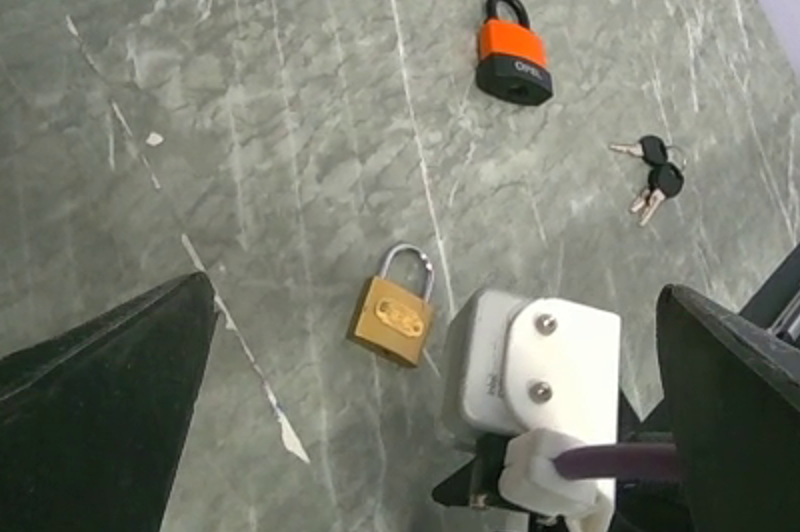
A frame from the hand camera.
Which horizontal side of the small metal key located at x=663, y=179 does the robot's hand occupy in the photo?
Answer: Left.
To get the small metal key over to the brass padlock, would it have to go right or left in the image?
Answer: Left.
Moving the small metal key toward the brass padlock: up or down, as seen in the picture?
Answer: Down.
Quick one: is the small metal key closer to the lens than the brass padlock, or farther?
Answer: Farther.
